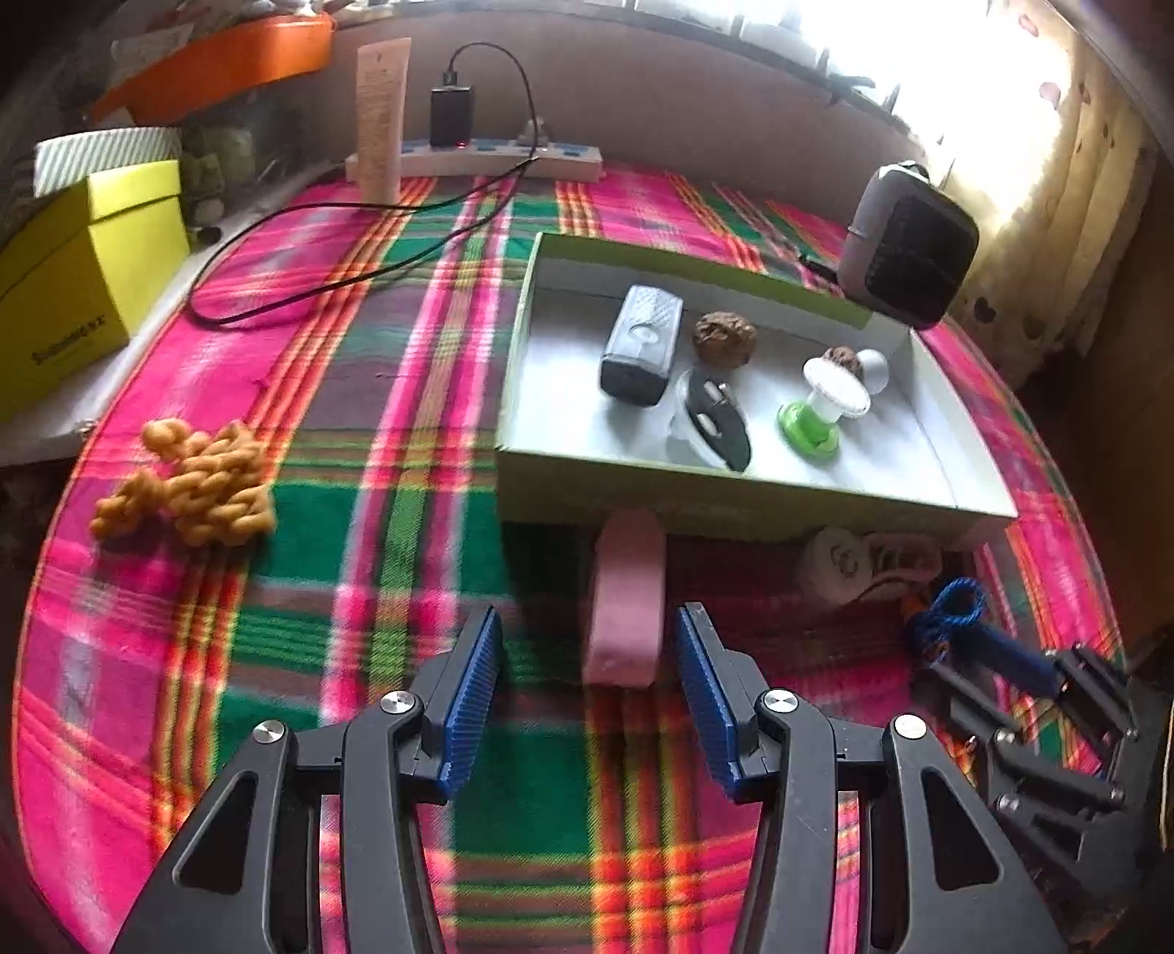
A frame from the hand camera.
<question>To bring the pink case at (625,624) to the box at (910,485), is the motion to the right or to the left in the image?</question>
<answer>right</answer>
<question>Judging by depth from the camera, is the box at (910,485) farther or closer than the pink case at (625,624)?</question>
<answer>farther</answer>
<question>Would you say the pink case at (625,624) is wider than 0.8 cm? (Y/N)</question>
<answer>Y</answer>
